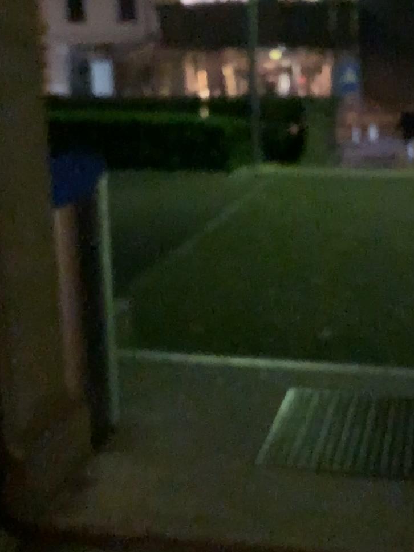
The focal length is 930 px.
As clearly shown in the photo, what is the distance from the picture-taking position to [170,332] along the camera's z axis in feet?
15.2

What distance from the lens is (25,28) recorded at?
9.34ft

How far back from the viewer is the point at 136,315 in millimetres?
4864

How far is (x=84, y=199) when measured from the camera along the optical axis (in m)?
3.34

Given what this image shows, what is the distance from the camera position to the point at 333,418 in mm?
3564

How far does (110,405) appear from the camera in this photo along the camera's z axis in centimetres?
369

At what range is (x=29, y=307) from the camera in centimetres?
294

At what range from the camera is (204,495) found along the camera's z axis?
9.96ft

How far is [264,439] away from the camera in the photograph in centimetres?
343
